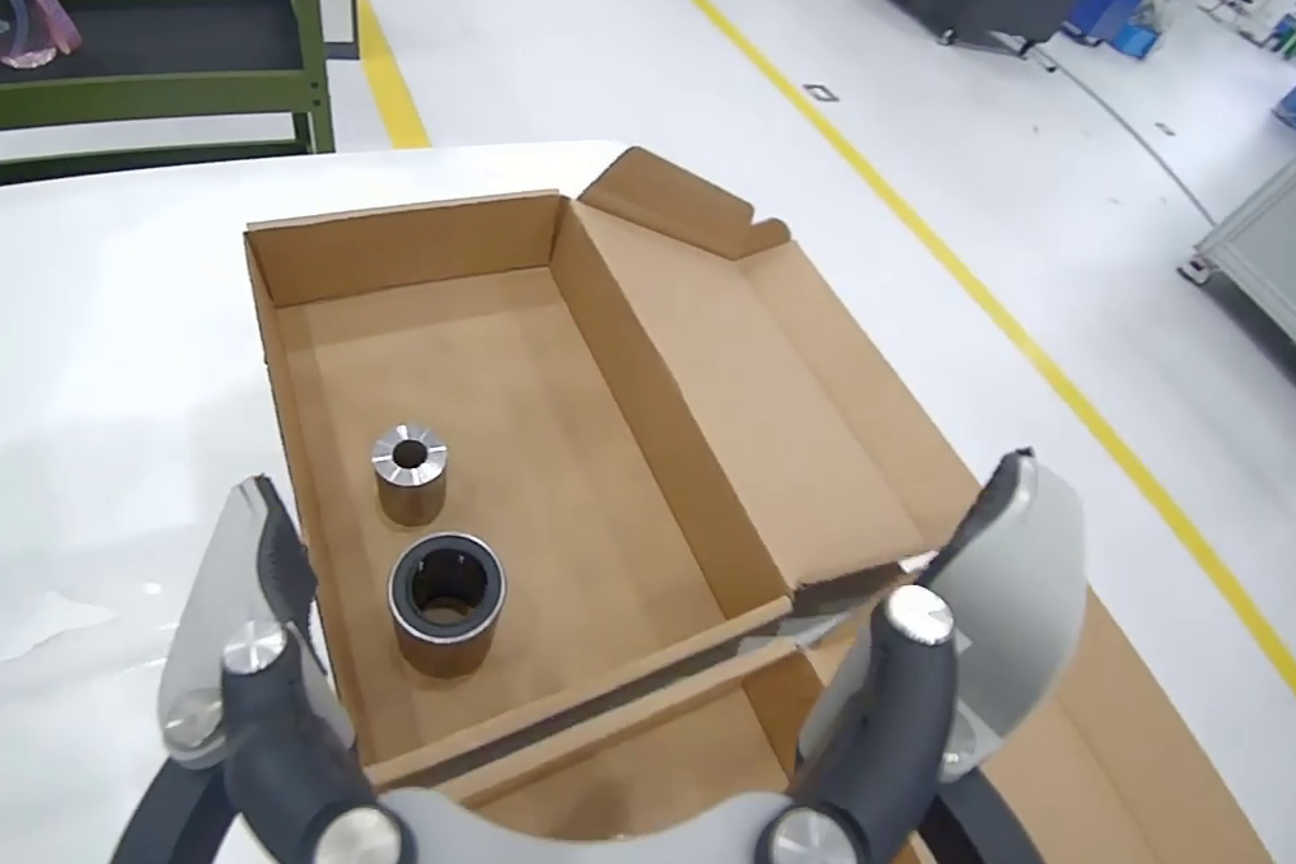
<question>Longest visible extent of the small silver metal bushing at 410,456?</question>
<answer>around 5.8 cm</answer>
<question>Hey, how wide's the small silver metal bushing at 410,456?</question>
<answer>around 3.5 cm</answer>
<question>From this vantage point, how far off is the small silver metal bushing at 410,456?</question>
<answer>around 33.0 cm</answer>
